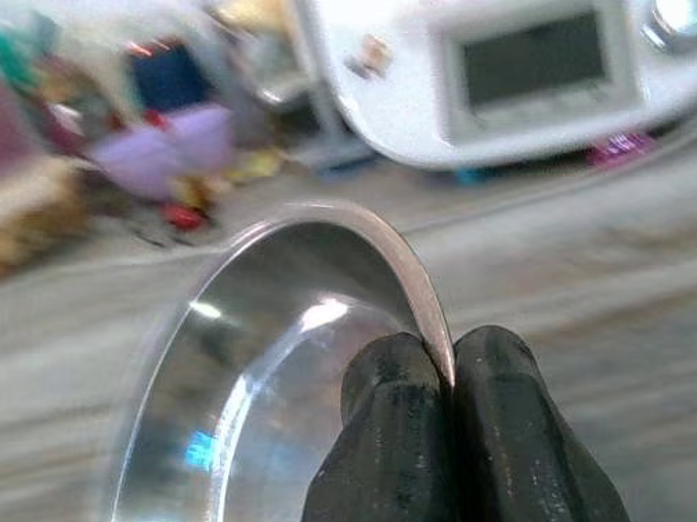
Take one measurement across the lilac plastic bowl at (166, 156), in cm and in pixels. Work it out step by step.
True size ≈ 12.1 cm
Edge pixels: (110, 179), (232, 130)
Apparent size = √((232 − 110)² + (179 − 130)²) = 131 px
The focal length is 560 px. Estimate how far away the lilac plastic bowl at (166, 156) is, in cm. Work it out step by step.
Distance = focal length × true size / apparent size = 560 × 12.1 / 131 = 51.7 cm
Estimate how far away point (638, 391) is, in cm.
19.1
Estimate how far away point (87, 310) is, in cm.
38.2
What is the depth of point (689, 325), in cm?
21.1
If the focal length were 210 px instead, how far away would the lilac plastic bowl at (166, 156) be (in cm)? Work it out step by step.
Distance = focal length × true size / apparent size = 210 × 12.1 / 131 = 19.4 cm
